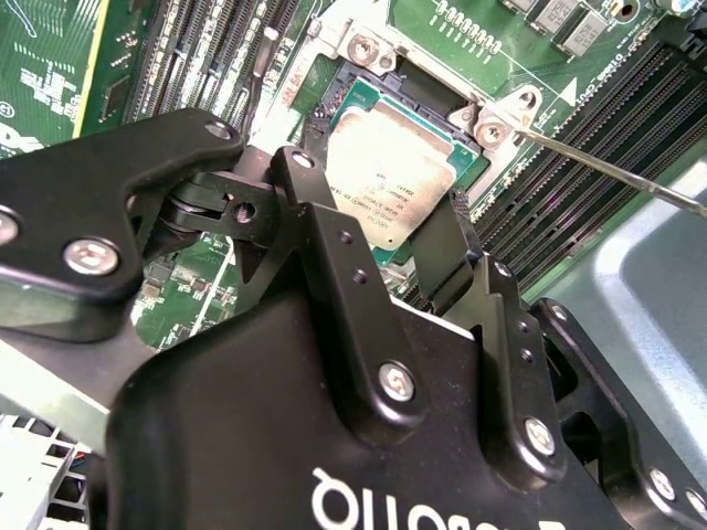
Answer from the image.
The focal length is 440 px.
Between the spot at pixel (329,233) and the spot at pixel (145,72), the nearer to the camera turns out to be the spot at pixel (329,233).
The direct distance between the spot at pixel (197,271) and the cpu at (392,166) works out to 4 in.
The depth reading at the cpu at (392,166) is 5 in.
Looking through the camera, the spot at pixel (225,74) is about 5 in away.
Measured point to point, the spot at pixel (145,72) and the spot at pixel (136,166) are 2 in apart.
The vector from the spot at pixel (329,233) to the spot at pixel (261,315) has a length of 1 in.
